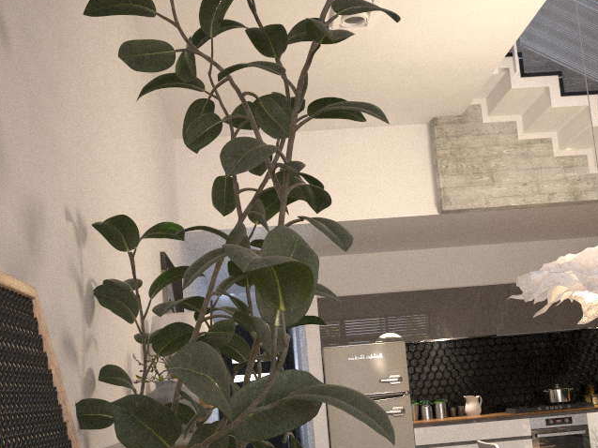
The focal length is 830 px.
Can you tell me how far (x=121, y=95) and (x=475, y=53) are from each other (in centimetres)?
280

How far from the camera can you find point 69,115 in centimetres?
283

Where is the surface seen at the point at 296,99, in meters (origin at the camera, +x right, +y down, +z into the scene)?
(-0.01, -0.27, 1.86)

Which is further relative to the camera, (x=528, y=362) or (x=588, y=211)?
(x=528, y=362)

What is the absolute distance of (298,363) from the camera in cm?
1057

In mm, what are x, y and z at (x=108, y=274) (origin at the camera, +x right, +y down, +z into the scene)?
(-764, 202, 3338)

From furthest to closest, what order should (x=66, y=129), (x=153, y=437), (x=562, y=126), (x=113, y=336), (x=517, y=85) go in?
(x=562, y=126) > (x=517, y=85) > (x=113, y=336) > (x=66, y=129) > (x=153, y=437)

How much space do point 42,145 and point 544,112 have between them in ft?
16.8

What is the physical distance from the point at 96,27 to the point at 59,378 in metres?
2.10

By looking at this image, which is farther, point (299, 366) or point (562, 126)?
point (299, 366)

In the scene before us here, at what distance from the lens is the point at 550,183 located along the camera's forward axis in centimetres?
717

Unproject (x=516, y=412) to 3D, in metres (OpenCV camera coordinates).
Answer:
(2.21, 1.92, 8.29)

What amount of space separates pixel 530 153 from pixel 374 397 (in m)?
2.80

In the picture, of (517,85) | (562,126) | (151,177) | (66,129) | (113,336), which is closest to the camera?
(66,129)

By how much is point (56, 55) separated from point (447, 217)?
519 cm

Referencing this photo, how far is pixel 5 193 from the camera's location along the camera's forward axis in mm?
1991

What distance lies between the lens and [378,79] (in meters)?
6.26

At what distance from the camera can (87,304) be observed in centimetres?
286

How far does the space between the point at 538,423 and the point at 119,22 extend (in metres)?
5.91

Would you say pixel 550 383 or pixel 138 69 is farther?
pixel 550 383

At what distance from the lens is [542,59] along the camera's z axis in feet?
24.3

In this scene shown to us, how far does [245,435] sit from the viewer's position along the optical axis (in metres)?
1.53

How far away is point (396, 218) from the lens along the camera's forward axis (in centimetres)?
730
